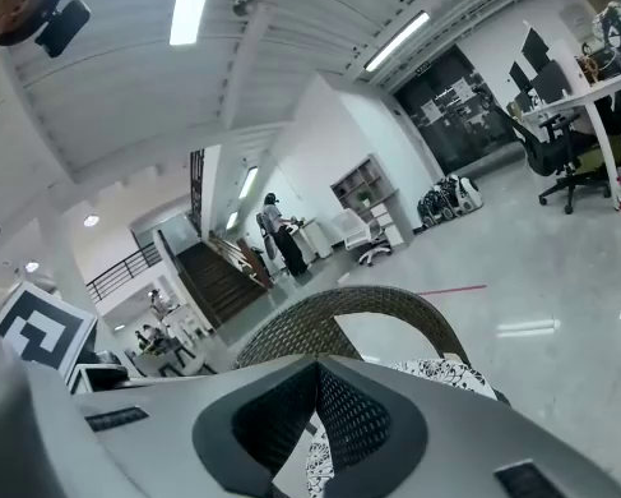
| the chair at (344, 308) camera range | 0.5 m |
| the cushion at (452, 374) camera range | 0.3 m |
| nearest pick (the spot at (290, 152), the spot at (406, 170)) | the spot at (406, 170) |
| the spot at (227, 342) distance from lens | 2.4 m |
